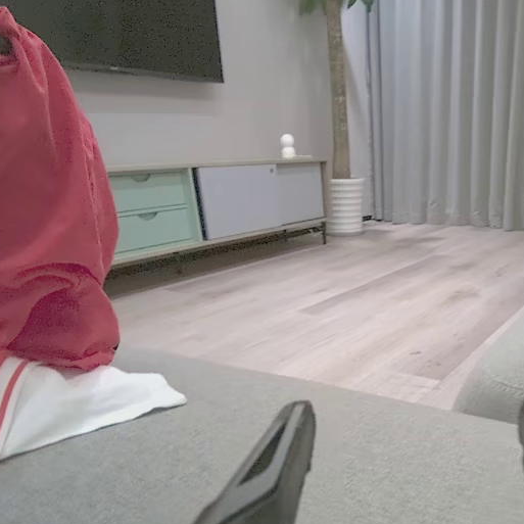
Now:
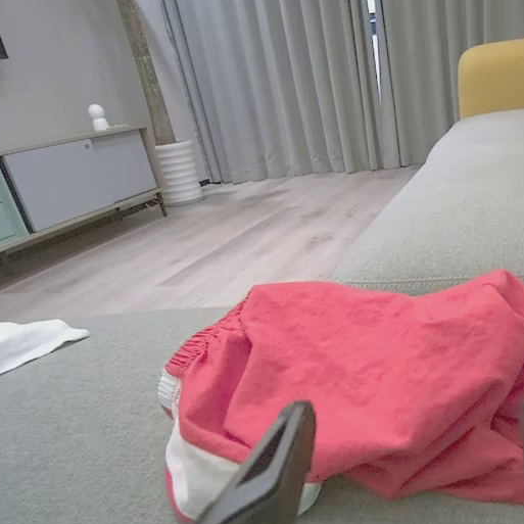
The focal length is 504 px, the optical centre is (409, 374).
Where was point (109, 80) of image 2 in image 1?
[305, 114]
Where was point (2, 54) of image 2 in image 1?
[220, 79]
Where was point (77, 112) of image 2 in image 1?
[270, 139]
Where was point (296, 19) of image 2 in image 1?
[487, 79]
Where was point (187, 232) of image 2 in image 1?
[339, 263]
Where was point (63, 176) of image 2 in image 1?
[244, 194]
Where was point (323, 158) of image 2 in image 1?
[483, 213]
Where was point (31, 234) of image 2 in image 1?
[204, 240]
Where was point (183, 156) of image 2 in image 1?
[353, 192]
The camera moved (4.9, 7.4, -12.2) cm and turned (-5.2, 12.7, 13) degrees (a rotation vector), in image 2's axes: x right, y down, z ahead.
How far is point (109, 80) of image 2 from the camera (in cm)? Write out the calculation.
Same point in image 1: (305, 114)
Lens distortion: too large to triangulate
Depth ~ 292.9 cm
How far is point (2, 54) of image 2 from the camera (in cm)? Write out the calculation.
Same point in image 1: (220, 79)
Lens distortion: too large to triangulate
Depth ~ 221.5 cm
